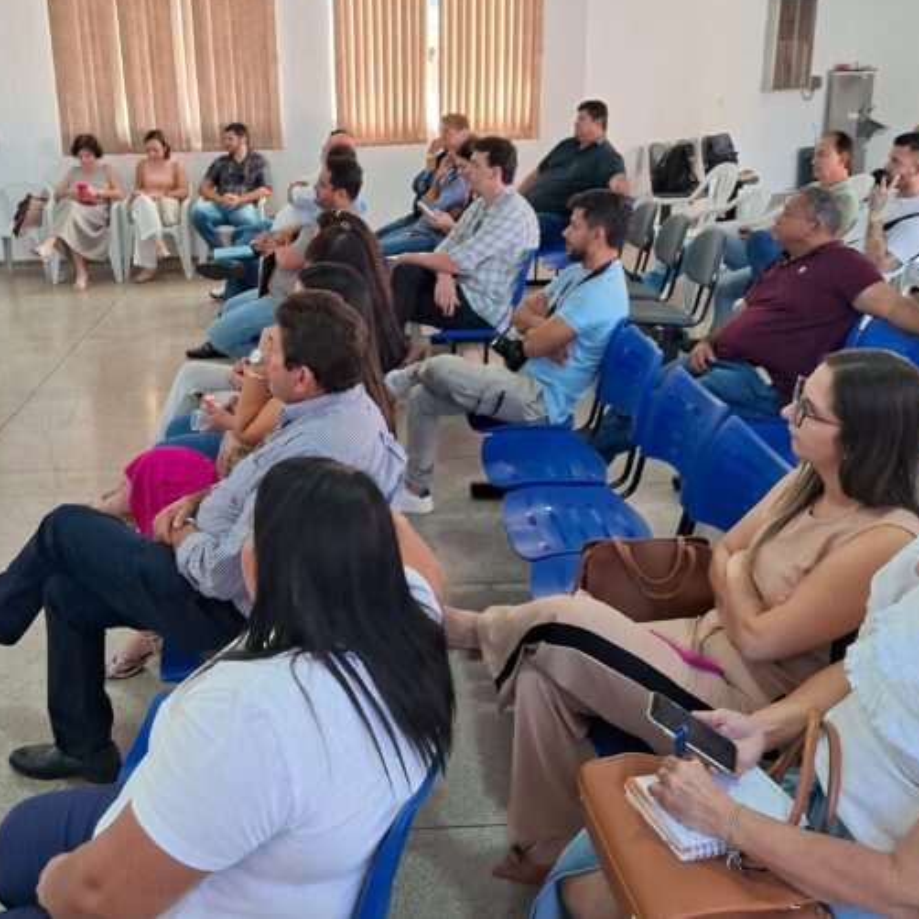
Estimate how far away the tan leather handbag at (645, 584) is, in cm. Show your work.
Endpoints: (576, 581), (710, 578)
Real size ≈ 30.8 cm
Size in pixels = √((710 − 576)² + (581 − 578)²) = 134 px
Focal length ≈ 1030 px
Depth = focal length × real size / size in pixels = 1030 × 30.8 / 134 = 236.7 cm
